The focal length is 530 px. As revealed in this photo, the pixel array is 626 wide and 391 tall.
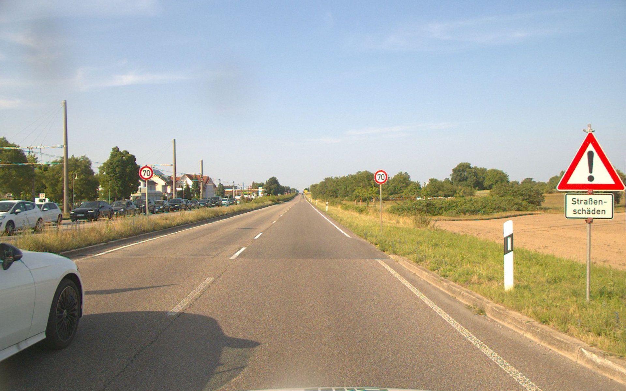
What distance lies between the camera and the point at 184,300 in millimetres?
7885

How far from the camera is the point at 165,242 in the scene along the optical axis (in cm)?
1744

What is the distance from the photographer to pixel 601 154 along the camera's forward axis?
6.79 m

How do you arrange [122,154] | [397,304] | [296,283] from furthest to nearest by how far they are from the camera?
1. [122,154]
2. [296,283]
3. [397,304]

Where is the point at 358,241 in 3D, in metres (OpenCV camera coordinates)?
(1.43, 1.67, 18.53)

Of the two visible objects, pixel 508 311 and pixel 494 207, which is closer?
pixel 508 311

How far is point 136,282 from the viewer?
9.44 meters

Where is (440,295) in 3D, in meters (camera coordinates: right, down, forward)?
(1.99, 1.59, 8.56)

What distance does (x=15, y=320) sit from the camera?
4.29 m

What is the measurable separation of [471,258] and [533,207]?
215 feet

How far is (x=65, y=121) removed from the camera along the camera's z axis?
55.8 meters

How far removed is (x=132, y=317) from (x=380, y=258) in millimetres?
7715

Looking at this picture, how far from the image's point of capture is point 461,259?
11532mm

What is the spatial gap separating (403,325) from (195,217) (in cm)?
2508

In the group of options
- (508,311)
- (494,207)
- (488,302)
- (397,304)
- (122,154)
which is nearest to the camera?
(508,311)

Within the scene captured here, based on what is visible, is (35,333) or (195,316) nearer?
(35,333)

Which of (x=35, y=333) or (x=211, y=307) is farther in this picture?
(x=211, y=307)

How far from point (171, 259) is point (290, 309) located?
6.39 meters

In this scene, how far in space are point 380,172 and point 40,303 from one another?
19041 mm

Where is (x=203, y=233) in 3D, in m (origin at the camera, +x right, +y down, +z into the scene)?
(-4.79, 1.65, 22.01)

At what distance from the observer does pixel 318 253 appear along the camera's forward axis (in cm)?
1463

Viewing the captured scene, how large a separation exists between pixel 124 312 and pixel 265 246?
968cm

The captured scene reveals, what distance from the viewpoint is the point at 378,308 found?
24.5 feet
